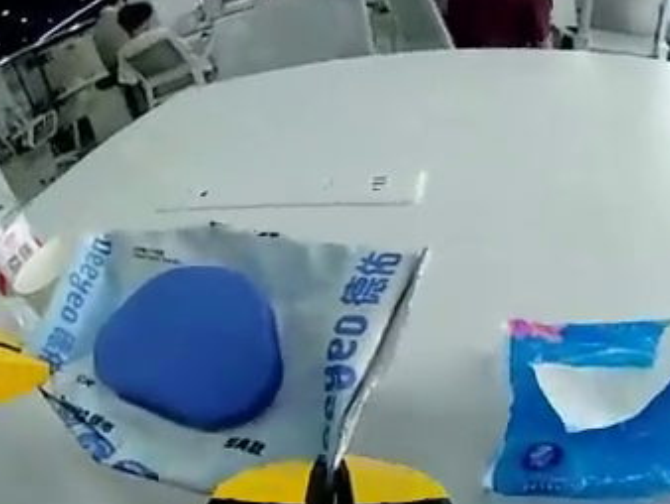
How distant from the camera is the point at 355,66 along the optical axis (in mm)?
838

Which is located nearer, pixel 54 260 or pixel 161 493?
pixel 161 493

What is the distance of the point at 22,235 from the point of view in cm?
26.9

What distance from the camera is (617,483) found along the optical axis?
128mm

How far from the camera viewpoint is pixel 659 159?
0.351 meters

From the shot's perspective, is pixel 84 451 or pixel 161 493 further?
pixel 84 451

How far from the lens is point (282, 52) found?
3.782 ft

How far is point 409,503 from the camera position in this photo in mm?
79

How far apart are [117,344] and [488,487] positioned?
0.187m

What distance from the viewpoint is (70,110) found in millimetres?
3887

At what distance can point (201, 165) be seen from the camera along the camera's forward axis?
1.821 feet

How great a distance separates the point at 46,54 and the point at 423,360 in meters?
5.992

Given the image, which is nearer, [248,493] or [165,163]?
[248,493]

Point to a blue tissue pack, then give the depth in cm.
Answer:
(623, 433), 14.1 cm

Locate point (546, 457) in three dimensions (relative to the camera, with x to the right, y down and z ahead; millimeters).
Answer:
(90, 86, 146)

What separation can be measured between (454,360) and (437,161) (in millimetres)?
248

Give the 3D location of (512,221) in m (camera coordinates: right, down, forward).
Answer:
(0.144, -0.026, 0.320)

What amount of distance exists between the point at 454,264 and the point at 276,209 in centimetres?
19.0
